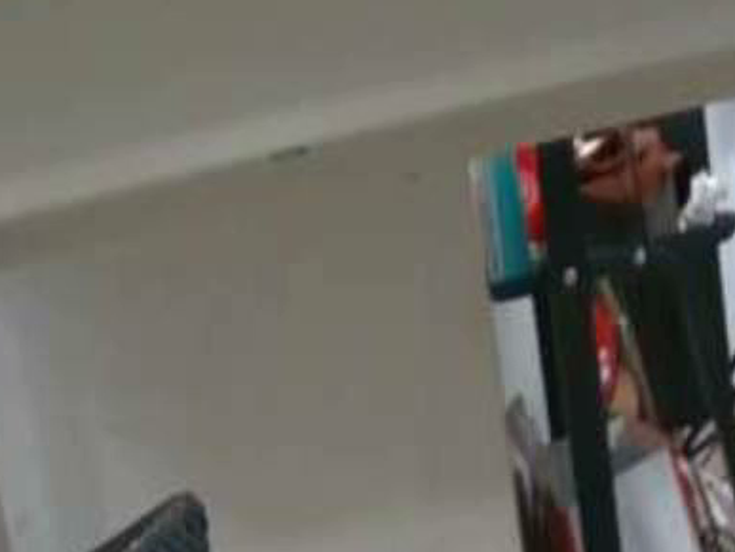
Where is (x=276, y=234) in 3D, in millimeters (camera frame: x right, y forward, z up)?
(-73, 825, 23)

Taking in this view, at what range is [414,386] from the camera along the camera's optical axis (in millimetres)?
825

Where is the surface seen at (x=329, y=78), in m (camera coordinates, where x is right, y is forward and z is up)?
(-0.008, 0.248, 0.037)

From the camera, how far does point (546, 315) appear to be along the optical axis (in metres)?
0.972

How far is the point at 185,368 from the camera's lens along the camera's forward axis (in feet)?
2.764

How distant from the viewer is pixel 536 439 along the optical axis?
1.155 metres

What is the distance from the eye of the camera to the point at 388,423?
829 millimetres

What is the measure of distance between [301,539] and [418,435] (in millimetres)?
129

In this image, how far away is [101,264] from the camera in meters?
0.839

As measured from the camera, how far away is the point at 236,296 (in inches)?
32.83

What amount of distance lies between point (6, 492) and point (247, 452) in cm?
21.6

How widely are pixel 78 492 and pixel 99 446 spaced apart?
38 mm

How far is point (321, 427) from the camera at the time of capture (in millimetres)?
834

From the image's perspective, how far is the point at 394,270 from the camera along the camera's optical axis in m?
0.821

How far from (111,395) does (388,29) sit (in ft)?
2.165

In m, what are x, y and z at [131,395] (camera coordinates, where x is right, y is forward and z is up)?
(-0.201, 0.849, -0.082)

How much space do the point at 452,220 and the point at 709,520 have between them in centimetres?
56.8

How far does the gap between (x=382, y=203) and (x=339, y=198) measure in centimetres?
3.8
